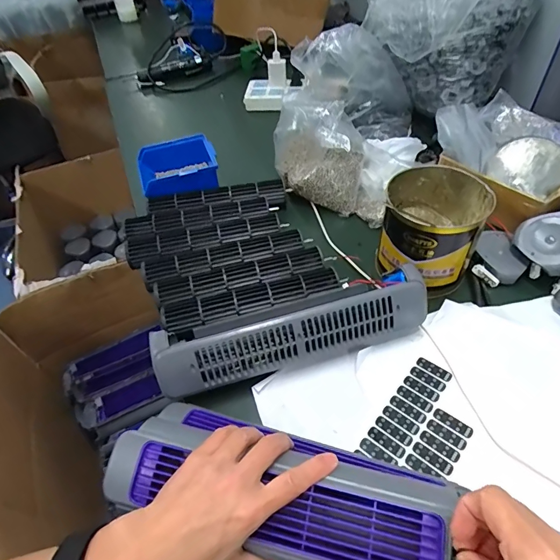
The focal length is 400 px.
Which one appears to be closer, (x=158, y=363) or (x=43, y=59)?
(x=158, y=363)

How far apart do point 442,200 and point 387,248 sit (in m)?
0.11

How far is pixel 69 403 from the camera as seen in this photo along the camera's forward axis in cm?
98.6

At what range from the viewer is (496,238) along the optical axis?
1.796 ft

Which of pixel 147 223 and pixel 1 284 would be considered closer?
pixel 147 223

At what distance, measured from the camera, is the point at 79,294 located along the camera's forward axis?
32.88 inches

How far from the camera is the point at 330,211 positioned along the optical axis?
65.6 centimetres

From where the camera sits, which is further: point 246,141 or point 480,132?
point 246,141

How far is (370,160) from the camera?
69.0cm

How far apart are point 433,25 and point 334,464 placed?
0.68m

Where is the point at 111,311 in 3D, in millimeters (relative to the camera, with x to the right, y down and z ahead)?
(-389, 73, 915)

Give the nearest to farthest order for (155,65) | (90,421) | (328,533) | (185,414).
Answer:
(328,533), (185,414), (90,421), (155,65)

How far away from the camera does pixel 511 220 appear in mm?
552

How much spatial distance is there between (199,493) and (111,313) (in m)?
0.72

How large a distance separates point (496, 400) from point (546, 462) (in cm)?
6.7

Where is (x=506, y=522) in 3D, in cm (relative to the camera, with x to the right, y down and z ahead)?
(12.9, 13.8, 22.5)

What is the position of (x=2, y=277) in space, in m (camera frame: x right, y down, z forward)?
(-0.975, -0.010, 1.394)

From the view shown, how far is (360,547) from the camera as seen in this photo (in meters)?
0.30

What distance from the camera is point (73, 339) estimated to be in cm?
93.6

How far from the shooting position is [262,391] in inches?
17.58

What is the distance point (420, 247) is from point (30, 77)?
1.25 meters

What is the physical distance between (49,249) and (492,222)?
1.28 m

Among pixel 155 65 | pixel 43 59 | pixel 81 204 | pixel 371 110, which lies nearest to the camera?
pixel 371 110
